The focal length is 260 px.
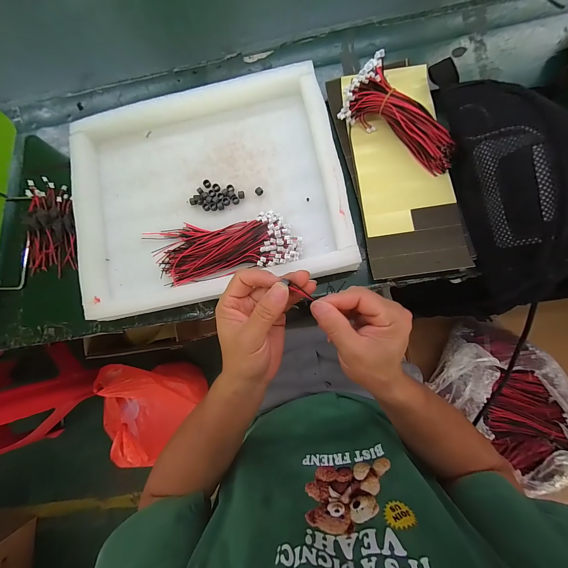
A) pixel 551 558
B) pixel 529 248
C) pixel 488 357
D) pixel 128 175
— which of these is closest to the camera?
pixel 551 558

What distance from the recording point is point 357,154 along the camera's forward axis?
1.199 ft

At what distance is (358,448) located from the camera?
318 millimetres

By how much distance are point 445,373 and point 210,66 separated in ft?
2.30

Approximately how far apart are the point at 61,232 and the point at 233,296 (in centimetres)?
32.9

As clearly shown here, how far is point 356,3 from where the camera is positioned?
21.16 inches

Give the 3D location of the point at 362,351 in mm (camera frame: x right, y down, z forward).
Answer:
(67, 57, 223)

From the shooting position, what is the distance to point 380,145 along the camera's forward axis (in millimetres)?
365

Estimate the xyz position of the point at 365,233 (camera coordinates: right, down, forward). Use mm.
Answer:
(110, -68, 352)

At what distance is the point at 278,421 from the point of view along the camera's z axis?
38.8 centimetres

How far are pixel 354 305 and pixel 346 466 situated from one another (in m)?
0.21

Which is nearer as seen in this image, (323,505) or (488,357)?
(323,505)

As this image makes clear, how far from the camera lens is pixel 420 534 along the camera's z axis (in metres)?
0.21

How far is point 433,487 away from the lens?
0.25 meters

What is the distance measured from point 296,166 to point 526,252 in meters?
0.30

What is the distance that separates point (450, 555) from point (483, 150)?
40.6 cm

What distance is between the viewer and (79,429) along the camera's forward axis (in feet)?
4.10

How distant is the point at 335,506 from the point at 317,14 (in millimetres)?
852

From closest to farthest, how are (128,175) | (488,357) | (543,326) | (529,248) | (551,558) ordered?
(551,558)
(529,248)
(128,175)
(488,357)
(543,326)

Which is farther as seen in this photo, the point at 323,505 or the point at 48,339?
the point at 48,339

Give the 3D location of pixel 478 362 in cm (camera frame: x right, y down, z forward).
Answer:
(37.0, 14.9, 49.9)

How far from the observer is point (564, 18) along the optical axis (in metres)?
0.37
